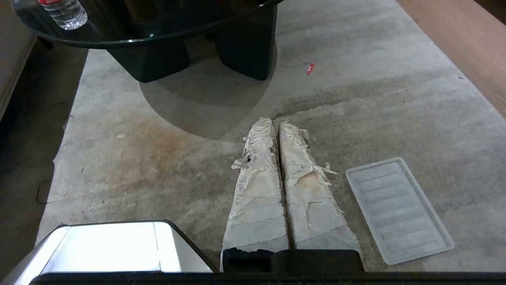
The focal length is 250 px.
1. Camera distance of the flat ribbed lid? Report lengths in cm. Return JSON.
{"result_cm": 69.4}
2. Longest side of the flat ribbed lid — how long? Report lengths in cm. Return JSON.
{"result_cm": 27.2}
